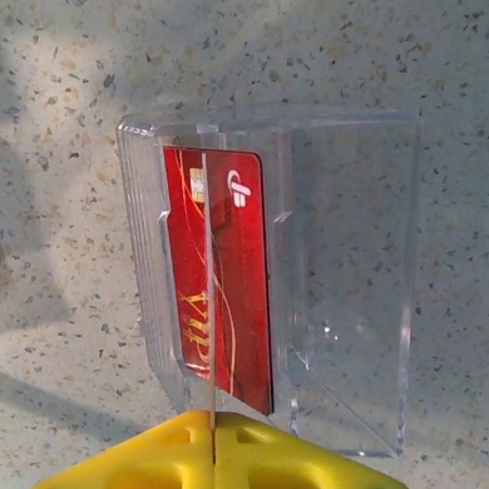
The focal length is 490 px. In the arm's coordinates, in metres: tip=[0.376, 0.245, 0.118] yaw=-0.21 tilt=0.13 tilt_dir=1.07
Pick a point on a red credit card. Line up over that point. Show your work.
Red credit card: pixel (237, 275)
Spot straight below the gripper: (205, 290)
Offset right in the picture ≈ 0.010 m
Offset up in the picture ≈ 0.008 m
Picture right, in the arm's axes = (cos(yaw), sin(yaw)) = (cos(-0.21), sin(-0.21)) = (0.978, -0.208)
Picture up, in the arm's axes = (-sin(yaw), cos(yaw)) = (0.208, 0.978)
Move = offset right × picture right + offset up × picture up = 0.010 × (0.978, -0.208) + 0.008 × (0.208, 0.978) = (0.011, 0.006) m
New position = tip + move = (0.376, 0.245) + (0.011, 0.006) = (0.387, 0.251) m
Distance to move = √(0.011² + 0.006²) = 0.013 m
Already lined up (within 0.02 m)? 0.013 < 0.02, so yes
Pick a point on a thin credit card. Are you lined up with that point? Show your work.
Thin credit card: pixel (212, 326)
Spot straight below the gripper: (205, 290)
Offset right in the picture ≈ 0.002 m
Offset up in the picture ≈ -0.011 m
Picture right, in the arm's axes = (cos(yaw), sin(yaw)) = (cos(-0.21), sin(-0.21)) = (0.978, -0.208)
Picture up, in the arm's axes = (-sin(yaw), cos(yaw)) = (0.208, 0.978)
Move = offset right × picture right + offset up × picture up = 0.002 × (0.978, -0.208) + (-0.011) × (0.208, 0.978) = (0.000, -0.011) m
New position = tip + move = (0.376, 0.245) + (0.000, -0.011) = (0.376, 0.234) m
Distance to move = √(0.000² + (-0.011)²) = 0.011 m
Lined up (within 0.02 m)? 0.011 < 0.02, so yes
